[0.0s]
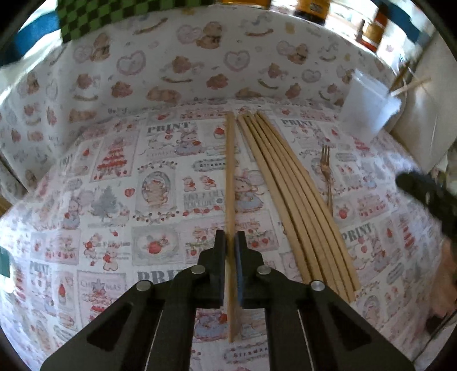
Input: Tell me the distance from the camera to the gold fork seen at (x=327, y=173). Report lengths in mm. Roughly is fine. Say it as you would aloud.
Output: One hundred seventy-six millimetres
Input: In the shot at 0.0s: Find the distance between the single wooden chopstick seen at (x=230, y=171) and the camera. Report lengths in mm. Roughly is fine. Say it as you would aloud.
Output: One hundred sixty-four millimetres
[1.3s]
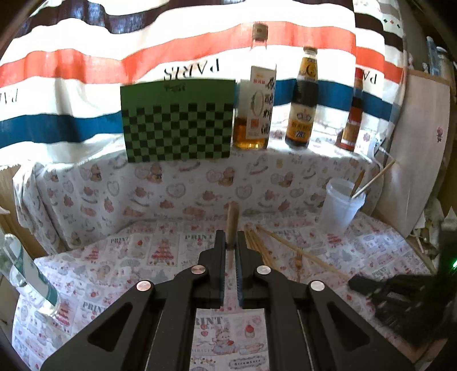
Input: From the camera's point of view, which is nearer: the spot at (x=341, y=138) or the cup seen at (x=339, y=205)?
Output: The cup seen at (x=339, y=205)
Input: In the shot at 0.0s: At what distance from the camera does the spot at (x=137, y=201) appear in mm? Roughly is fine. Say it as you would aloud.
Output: One hundred forty-three millimetres
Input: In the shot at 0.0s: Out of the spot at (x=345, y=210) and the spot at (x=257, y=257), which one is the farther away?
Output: The spot at (x=345, y=210)
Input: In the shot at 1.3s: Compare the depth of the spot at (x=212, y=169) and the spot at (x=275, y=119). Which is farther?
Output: The spot at (x=275, y=119)
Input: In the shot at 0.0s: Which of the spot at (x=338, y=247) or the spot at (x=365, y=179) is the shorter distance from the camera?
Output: The spot at (x=338, y=247)
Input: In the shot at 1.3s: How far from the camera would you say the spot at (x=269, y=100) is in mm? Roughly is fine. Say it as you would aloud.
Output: Two hundred eighty-seven millimetres
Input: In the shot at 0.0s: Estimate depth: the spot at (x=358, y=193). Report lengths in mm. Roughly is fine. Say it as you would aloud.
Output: One hundred sixty-six millimetres
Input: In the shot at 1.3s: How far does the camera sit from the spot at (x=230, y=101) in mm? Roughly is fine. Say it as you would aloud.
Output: Two hundred thirty-nine millimetres
